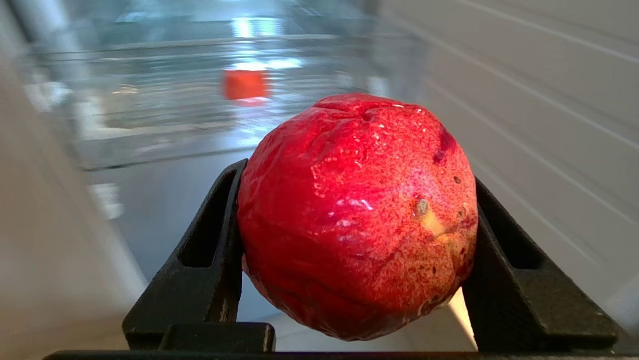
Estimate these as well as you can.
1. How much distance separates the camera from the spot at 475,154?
approx. 418 mm
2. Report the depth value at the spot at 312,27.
approx. 706 mm
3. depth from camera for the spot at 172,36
approx. 621 mm
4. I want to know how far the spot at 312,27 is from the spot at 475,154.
approx. 471 mm
